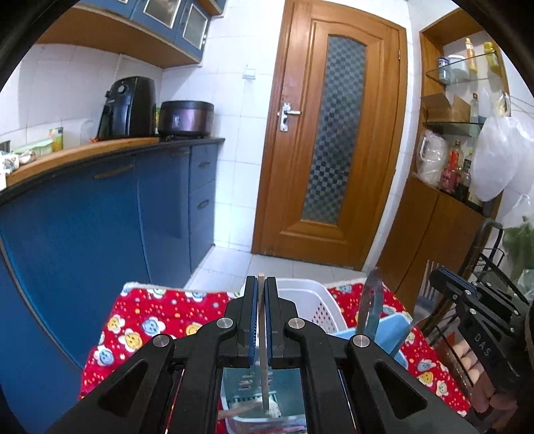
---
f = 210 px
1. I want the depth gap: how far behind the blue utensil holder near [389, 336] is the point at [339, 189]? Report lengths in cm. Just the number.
106
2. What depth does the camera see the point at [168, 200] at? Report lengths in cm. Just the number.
77
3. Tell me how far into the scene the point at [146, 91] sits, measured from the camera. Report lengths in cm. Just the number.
62
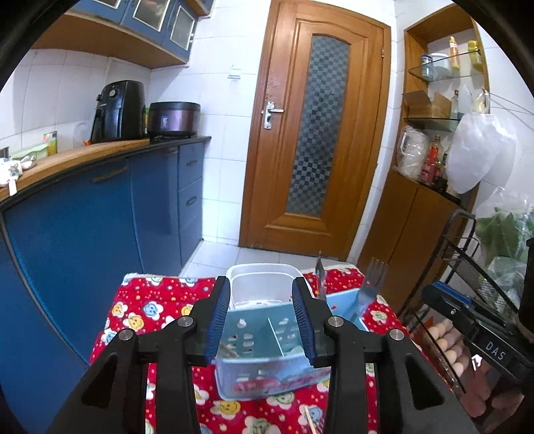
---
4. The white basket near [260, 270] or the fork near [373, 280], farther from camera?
white basket
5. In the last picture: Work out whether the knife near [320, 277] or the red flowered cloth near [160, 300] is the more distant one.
red flowered cloth
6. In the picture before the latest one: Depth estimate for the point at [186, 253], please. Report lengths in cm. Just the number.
105
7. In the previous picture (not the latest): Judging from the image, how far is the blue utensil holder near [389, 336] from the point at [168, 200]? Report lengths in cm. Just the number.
83
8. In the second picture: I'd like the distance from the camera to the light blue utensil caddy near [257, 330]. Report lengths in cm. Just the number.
22
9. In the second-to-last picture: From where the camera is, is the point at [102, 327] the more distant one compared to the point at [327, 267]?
No
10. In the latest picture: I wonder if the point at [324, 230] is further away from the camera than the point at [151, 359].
Yes
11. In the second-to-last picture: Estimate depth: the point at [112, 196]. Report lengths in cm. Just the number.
45
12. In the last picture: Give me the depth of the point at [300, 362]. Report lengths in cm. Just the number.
17
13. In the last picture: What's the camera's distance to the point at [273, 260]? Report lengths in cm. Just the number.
148
